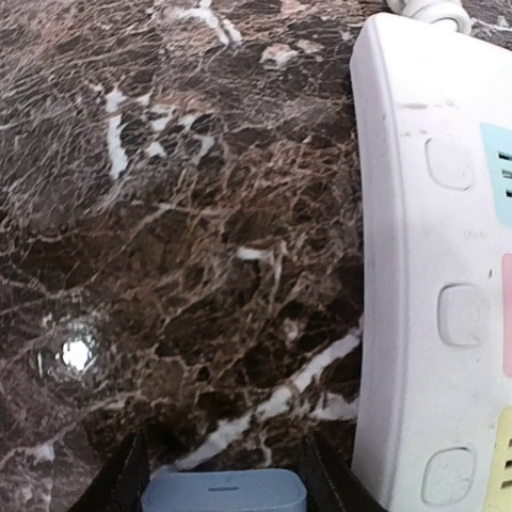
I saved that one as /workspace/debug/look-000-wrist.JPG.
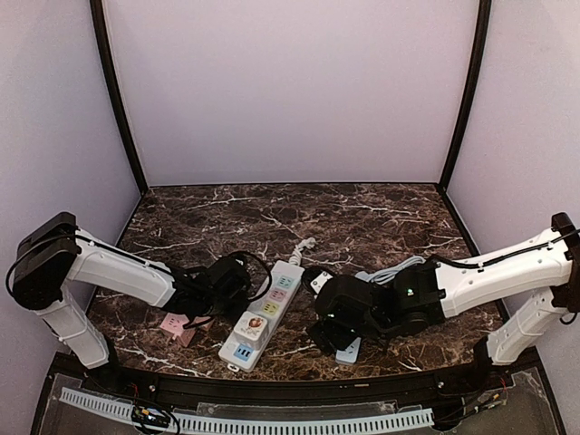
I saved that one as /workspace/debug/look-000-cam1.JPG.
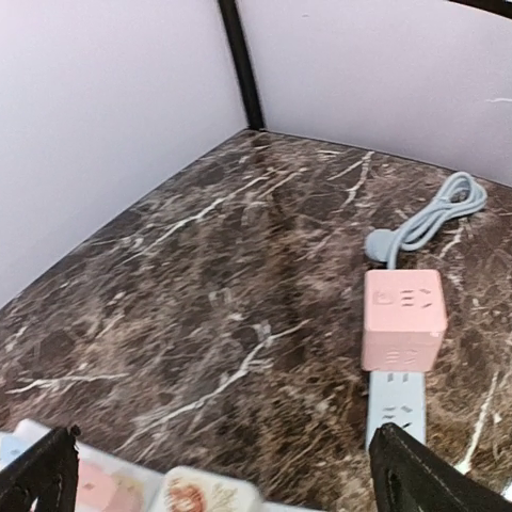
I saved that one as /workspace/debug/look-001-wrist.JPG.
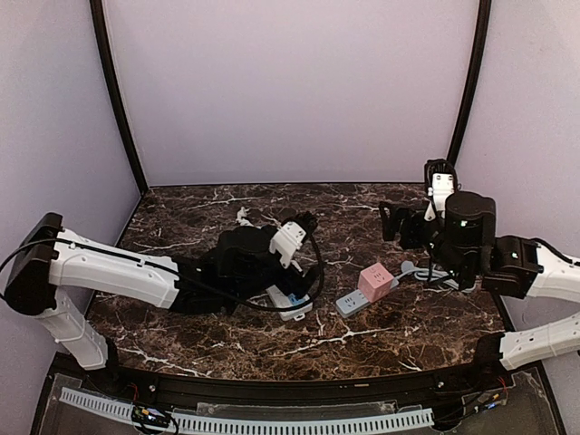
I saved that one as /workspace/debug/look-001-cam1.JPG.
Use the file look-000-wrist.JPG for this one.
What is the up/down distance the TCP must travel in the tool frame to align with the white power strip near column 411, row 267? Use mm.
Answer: Up: 52 mm
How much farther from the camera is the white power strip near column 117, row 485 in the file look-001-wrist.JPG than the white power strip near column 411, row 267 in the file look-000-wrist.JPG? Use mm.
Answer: 128 mm
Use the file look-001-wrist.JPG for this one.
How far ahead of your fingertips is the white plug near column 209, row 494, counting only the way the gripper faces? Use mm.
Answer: About 45 mm
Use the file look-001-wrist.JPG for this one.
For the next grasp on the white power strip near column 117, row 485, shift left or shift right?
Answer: Left
